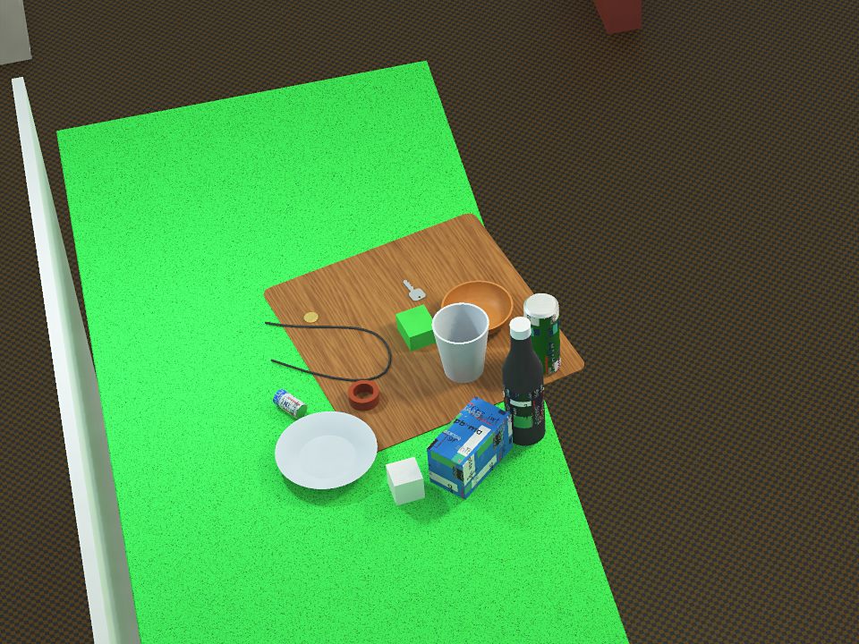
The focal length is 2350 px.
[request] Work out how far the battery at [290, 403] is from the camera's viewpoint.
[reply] 11.7 ft.
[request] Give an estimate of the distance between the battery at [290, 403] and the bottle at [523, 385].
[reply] 1.3 ft.
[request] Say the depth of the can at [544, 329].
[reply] 11.6 ft.
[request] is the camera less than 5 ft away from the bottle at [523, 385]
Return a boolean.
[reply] False
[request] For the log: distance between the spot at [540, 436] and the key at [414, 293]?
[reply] 1.2 ft.
